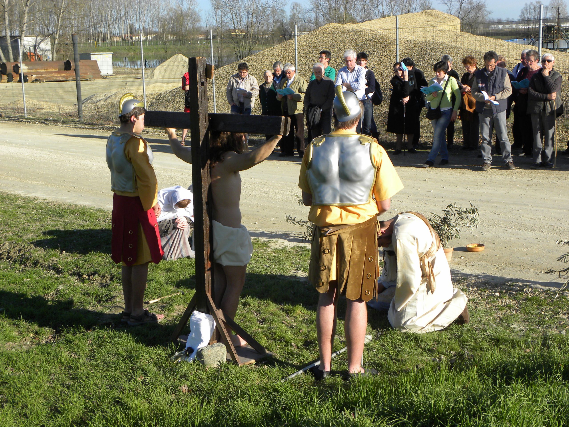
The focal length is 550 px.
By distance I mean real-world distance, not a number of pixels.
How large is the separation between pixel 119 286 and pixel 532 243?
183 inches

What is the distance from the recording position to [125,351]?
4.14 meters

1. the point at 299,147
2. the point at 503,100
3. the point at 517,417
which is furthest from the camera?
the point at 299,147

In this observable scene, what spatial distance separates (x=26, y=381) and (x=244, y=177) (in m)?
7.19

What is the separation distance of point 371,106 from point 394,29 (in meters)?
12.3

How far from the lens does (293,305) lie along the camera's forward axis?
5004 millimetres

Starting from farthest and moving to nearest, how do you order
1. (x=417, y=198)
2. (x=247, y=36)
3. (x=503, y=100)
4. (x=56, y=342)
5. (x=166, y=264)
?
(x=247, y=36) > (x=503, y=100) > (x=417, y=198) > (x=166, y=264) > (x=56, y=342)

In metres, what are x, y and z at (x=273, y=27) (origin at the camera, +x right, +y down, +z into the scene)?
(-0.74, -12.81, 37.72)

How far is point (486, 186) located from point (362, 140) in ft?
21.3

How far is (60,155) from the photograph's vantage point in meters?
13.5

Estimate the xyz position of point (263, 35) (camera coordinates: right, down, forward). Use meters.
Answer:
(-0.99, -8.47, 26.05)

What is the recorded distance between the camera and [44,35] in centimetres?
5681

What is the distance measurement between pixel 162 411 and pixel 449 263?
3.70 m

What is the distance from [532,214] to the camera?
745 centimetres

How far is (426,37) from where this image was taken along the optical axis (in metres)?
22.2

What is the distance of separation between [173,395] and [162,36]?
59.4m

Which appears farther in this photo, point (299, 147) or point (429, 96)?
point (299, 147)

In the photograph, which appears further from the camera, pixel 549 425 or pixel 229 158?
pixel 229 158

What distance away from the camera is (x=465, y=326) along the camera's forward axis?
4.42 metres

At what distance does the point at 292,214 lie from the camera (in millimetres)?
7980

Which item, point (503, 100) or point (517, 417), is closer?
point (517, 417)

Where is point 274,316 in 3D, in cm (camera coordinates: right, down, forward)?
(-9, 89, 477)

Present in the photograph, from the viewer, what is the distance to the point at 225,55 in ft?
87.0
